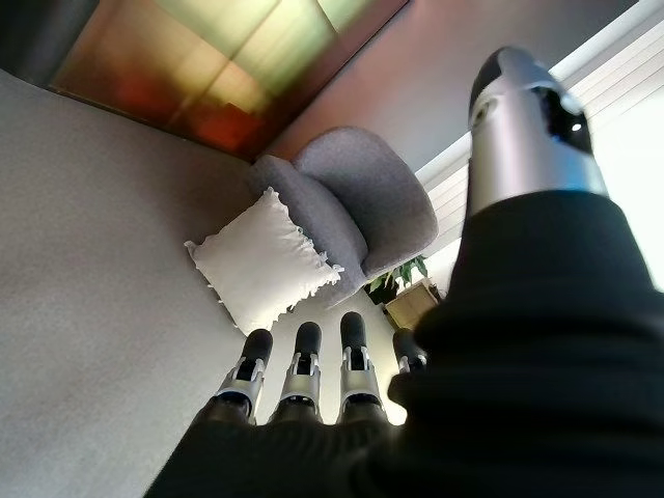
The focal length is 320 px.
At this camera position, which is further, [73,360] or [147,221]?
[147,221]

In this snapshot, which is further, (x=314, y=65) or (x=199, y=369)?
(x=314, y=65)

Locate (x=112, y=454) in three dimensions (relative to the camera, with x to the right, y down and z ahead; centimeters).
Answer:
(-45.1, 42.0, 66.6)

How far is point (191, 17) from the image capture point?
1.184 m

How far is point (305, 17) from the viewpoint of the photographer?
4.791 ft

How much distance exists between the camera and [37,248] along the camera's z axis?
0.770 m

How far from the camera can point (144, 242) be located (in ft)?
3.412

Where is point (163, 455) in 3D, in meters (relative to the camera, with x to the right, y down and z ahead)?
(-0.383, 0.468, 0.741)

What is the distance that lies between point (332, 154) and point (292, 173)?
294 mm

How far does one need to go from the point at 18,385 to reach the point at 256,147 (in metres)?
1.781

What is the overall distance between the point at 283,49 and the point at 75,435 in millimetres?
1657

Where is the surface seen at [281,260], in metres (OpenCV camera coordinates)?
(-0.162, 0.023, 1.095)

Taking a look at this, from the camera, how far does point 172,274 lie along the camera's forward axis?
105.9cm

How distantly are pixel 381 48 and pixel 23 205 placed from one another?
175.9 centimetres

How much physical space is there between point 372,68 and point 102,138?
1.395m

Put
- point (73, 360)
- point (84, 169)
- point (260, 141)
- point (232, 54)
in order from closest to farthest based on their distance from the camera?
point (73, 360) → point (84, 169) → point (232, 54) → point (260, 141)

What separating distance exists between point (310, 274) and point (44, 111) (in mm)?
989

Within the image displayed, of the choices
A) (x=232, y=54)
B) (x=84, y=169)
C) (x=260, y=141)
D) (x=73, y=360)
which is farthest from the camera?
(x=260, y=141)

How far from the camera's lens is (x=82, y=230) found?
2.919 feet

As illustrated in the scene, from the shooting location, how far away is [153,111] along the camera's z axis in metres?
1.427

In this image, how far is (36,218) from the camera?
2.647ft

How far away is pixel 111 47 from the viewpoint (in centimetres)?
111.0

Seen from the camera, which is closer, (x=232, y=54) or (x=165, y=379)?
(x=165, y=379)
